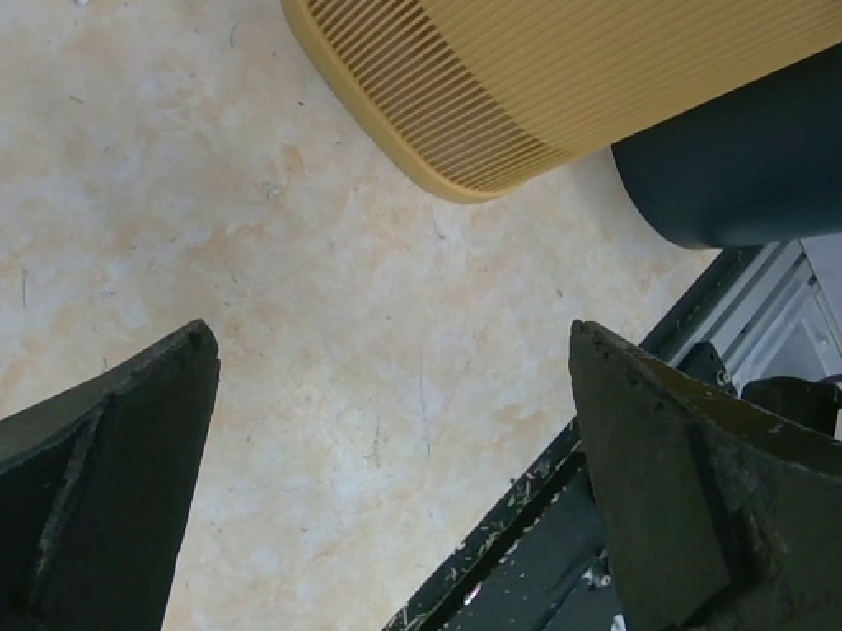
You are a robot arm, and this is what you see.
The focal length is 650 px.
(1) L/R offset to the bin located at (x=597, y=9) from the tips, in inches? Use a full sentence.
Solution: With respect to the gripper tips, the lateral displacement of the bin located at (x=597, y=9) is 3.8 in right.
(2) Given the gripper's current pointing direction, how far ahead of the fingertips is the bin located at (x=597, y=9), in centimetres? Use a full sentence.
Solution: Looking down the gripper's axis, the fingertips are behind the bin located at (x=597, y=9) by 20.6 cm.
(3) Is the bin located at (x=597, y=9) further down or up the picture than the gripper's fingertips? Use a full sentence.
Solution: In the picture, the bin located at (x=597, y=9) appears further up.
